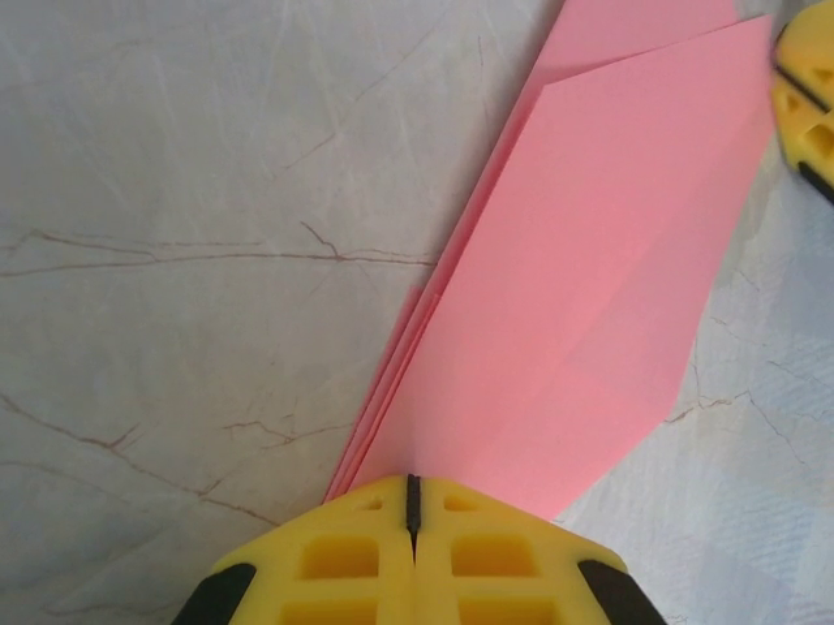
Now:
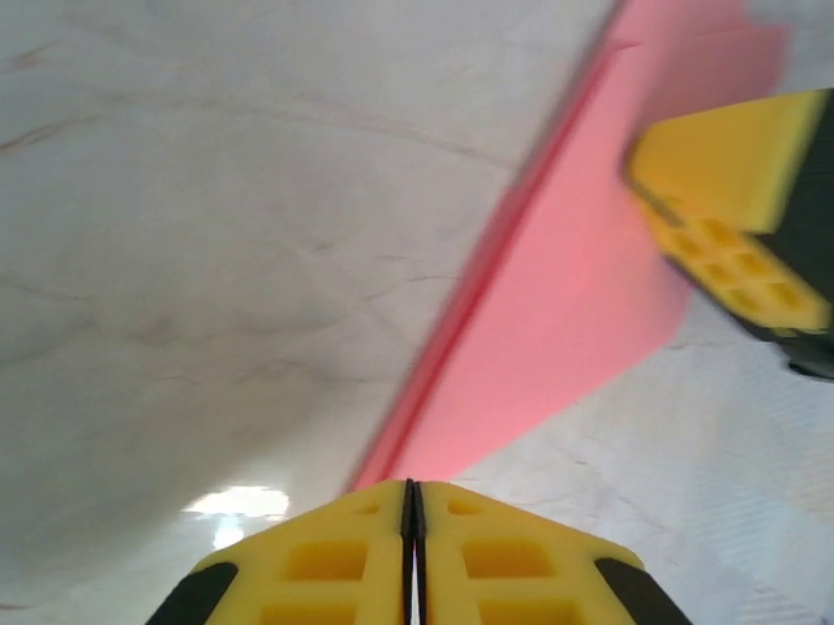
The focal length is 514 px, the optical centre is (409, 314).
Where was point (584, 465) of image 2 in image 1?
hidden
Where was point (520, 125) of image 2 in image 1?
[420, 205]
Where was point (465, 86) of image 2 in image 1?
[323, 170]
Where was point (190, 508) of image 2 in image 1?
out of view
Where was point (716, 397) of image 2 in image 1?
[730, 458]
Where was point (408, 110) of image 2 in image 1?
[230, 221]
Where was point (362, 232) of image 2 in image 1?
[181, 405]
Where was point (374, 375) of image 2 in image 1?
hidden
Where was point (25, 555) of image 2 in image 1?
out of view
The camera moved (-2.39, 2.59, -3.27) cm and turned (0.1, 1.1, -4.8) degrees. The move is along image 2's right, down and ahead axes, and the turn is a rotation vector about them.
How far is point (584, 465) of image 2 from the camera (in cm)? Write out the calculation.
Same point in image 1: hidden, so can't triangulate
Depth by eye ≈ 16.8 cm
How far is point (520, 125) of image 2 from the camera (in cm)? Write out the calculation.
Same point in image 1: (420, 205)
Lens distortion: small
With the camera's turn undone = (420, 205) rotated by (-0.1, -1.1, 4.8) degrees = (419, 207)
Disparity in x = 419 - 520 = -101 px
Pixels from centre = 419 - 409 = 10 px
Depth = (focal length × move right - pixels from centre × move ahead) / disparity = (514 × (-2.39) - 10 × (-3.27)) / (-101) = (-1228.46 - (-32.7)) / (-101) = -1195.76 / (-101) = 11.8 cm
